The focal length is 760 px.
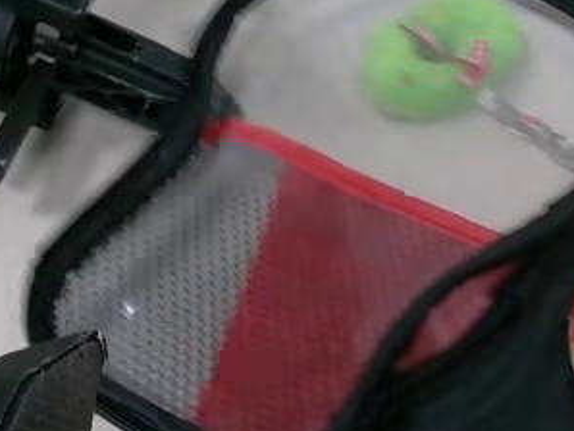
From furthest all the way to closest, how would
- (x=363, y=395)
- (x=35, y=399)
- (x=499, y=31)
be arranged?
(x=499, y=31) → (x=363, y=395) → (x=35, y=399)

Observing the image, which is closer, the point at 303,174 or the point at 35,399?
the point at 35,399

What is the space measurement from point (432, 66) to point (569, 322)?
5.20 inches

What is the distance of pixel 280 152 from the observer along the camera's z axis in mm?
290

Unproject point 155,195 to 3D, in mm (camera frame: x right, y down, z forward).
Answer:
(-48, -7, 278)

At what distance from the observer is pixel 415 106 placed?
0.32m

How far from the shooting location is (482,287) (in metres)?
0.25

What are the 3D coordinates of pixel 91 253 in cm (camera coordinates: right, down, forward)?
(-6.8, 1.3, 26.2)

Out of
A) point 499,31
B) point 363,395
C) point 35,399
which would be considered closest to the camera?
point 35,399

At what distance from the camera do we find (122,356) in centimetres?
24.3

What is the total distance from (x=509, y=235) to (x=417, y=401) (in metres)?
0.07

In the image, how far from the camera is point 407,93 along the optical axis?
325 mm

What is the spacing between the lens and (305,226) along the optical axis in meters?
0.27

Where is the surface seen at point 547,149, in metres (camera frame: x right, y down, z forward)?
(0.105, -0.026, 0.308)

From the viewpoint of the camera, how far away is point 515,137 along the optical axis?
1.026 feet

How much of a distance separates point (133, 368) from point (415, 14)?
8.42 inches

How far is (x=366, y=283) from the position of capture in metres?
0.26

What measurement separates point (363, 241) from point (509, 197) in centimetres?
6.7

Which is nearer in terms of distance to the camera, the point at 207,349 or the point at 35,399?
the point at 35,399

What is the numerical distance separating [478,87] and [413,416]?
160 mm

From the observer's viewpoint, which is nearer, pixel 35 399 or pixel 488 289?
pixel 35 399

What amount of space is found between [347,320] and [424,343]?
2.6 centimetres

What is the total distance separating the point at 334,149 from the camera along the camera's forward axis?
1.023 ft
